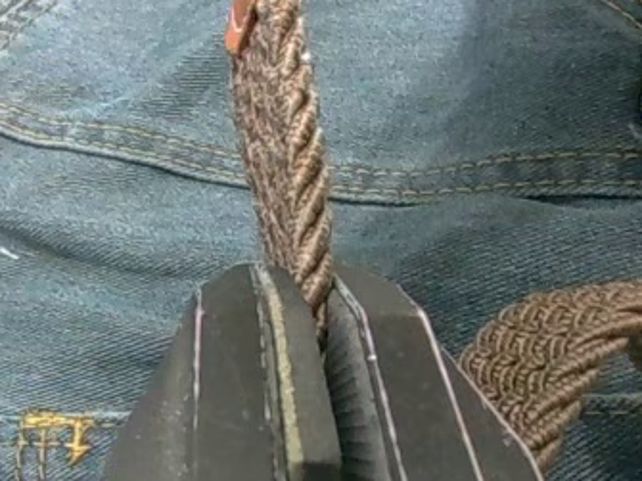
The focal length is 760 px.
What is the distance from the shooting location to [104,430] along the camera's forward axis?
14.8cm

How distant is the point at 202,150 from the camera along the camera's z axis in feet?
0.61

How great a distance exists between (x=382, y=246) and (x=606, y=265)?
44 millimetres

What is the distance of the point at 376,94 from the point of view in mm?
195

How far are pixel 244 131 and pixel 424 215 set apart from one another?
7.1cm

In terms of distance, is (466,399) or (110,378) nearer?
(466,399)

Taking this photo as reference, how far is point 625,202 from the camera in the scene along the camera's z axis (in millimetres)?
159

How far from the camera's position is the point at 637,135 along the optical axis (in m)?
0.16

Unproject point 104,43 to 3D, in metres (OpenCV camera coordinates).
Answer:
(-0.062, -0.057, 0.213)

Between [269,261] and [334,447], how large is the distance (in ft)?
0.12

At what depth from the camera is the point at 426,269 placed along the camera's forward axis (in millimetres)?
157

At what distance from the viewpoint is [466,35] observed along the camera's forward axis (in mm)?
194

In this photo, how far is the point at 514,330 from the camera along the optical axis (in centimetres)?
9.8

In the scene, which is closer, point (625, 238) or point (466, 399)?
point (466, 399)

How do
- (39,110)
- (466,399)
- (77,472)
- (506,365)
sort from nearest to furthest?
(466,399) → (506,365) → (77,472) → (39,110)

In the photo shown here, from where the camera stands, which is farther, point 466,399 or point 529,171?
point 529,171

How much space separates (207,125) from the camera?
0.19m

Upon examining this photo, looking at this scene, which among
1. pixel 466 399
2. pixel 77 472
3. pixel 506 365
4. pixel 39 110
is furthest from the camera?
pixel 39 110

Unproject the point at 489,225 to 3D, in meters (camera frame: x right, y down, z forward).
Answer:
(0.034, -0.003, 0.159)

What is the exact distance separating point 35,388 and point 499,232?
0.335ft

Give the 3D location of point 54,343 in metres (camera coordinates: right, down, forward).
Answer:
(-0.059, 0.023, 0.161)

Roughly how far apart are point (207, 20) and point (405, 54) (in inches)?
2.12

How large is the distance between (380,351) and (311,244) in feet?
0.06
